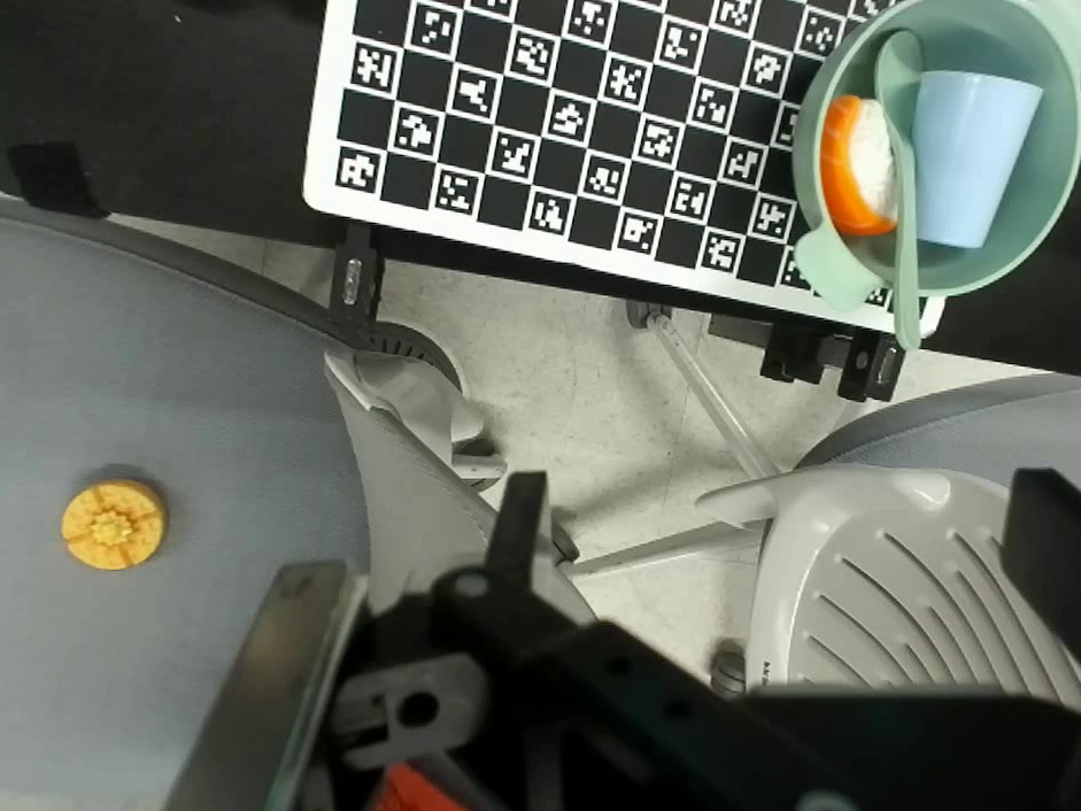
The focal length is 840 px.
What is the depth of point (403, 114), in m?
0.418
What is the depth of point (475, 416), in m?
1.194
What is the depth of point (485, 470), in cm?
111.1
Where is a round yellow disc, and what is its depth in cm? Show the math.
Position in the image: (114, 518)
Edges: (114, 480), (114, 569)
Apparent size = 569 - 480 = 89 px
True size ~ 7.3 cm
Depth = focal length * true size / apparent size = 840 * 7.3 / 89 = 68.9 cm
